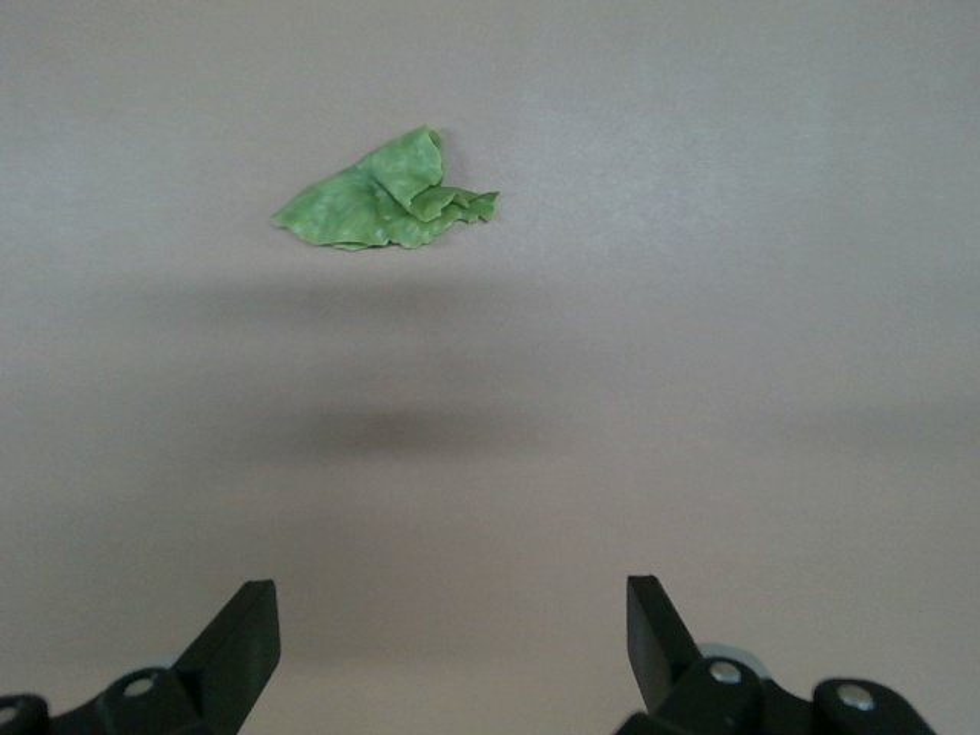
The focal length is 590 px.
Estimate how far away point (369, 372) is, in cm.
41.6
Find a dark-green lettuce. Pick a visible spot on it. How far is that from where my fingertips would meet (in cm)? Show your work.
Where the fingertips would meet: pixel (454, 585), depth ≈ 16.4 cm
Dark-green lettuce: pixel (383, 205), depth ≈ 38.5 cm
Forward = object depth - fingertip depth = 38.5 - 16.4 = 22.1 cm
Right of the fingertips ≈ -6.1 cm
Down from the fingertips ≈ -16.6 cm
Total distance = sqrt(forward^2 + right^2 + down^2) = sqrt(22.1^2 + (-6.1)^2 + (-16.6)^2) = 28.3 cm
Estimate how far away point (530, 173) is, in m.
0.385
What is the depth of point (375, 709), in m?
0.476
